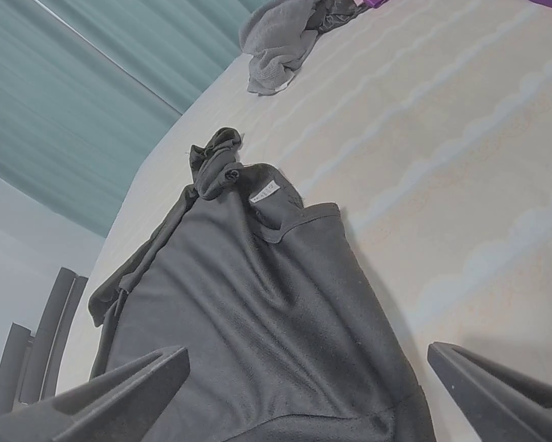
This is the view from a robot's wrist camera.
Prompt: please estimate depth for the spot at [196, 212]
Measure in centimetres. Round it.
Response: 39 centimeters

Prompt: Give the depth of the spot at [183, 284] relative to the camera. Measure in centimetres. Round it.
Response: 31 centimeters

Prompt: The spot at [445, 297] and the spot at [184, 18]: which one is nearer to the camera?
Response: The spot at [445, 297]

Prompt: Given the spot at [471, 317] and the spot at [88, 261], return the one farther from the camera.
Response: The spot at [88, 261]

Prompt: For this image, determine the depth of the spot at [283, 262]. Measure in centimetres. Round it.
Response: 21 centimeters

